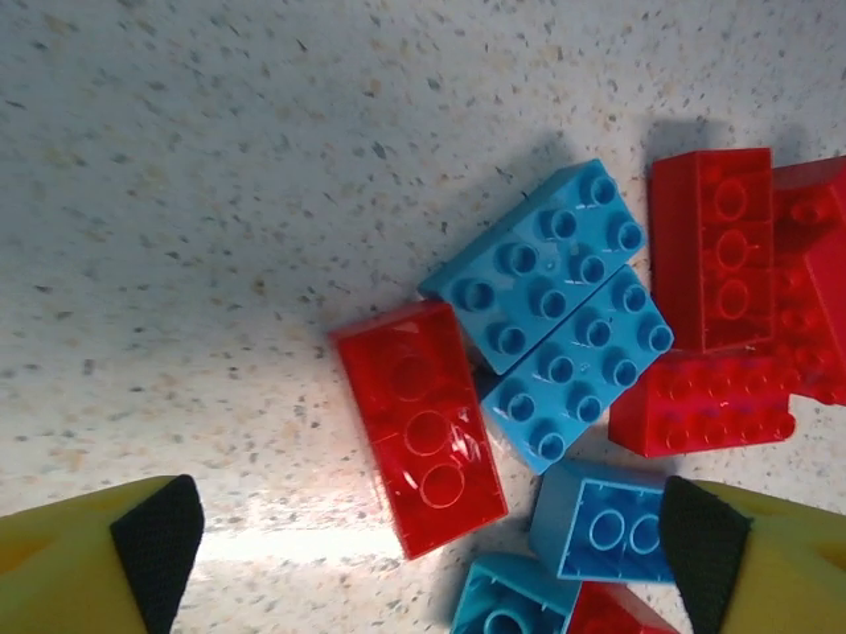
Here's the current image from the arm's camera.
### Which way and how far, horizontally and vertically, to line the fingers up with the light blue brick at (x=509, y=602)?
Options: right: 25 mm, down: 76 mm | right: 25 mm, up: 76 mm | left: 25 mm, down: 76 mm | left: 25 mm, up: 76 mm
right: 25 mm, down: 76 mm

### In the photo, does the red bricks at (x=807, y=305) appear to the left of the hand?
Options: Yes | No
No

### Compute the distance along the gripper's forward axis from the finger tips to the light blue brick at (x=509, y=602). No need to be exact.
32 mm.

